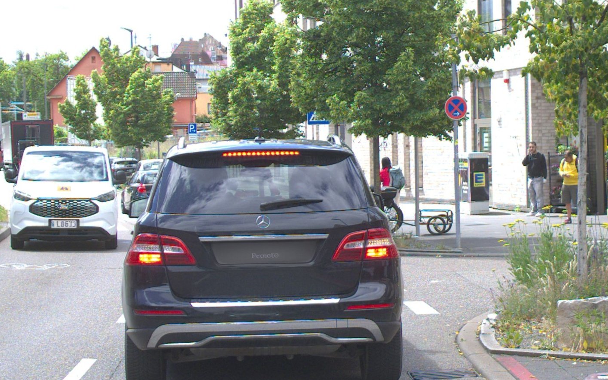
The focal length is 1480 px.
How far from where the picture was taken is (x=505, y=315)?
14.1 m

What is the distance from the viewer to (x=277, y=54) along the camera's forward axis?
4268cm

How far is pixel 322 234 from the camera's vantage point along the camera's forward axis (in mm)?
9300

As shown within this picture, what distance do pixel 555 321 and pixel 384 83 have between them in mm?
14516

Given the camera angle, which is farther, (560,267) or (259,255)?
(560,267)

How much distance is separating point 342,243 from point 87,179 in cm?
1857

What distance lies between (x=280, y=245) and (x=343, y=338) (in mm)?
706

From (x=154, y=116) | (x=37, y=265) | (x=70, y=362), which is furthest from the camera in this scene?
(x=154, y=116)

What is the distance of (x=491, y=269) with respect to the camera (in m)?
22.3

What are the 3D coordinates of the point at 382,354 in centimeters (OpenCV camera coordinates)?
(52, 108, 975)

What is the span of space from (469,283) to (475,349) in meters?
7.51

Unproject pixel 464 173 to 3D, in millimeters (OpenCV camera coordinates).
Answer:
(4595, -468, 42373)

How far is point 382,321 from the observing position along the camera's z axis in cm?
927

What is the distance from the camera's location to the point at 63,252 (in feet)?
87.8

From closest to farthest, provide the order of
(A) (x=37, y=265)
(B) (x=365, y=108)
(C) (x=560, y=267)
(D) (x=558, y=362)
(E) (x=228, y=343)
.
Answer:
(E) (x=228, y=343)
(D) (x=558, y=362)
(C) (x=560, y=267)
(A) (x=37, y=265)
(B) (x=365, y=108)

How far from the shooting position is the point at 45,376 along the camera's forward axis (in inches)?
438

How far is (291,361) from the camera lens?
380 inches

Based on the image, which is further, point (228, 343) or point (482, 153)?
point (482, 153)

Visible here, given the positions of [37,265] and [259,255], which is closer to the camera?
[259,255]

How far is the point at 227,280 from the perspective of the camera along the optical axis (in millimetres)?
9320

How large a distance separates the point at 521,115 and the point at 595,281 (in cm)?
2606

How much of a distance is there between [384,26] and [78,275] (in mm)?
8467

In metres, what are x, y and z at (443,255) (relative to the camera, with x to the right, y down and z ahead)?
(2.40, 1.12, 25.34)
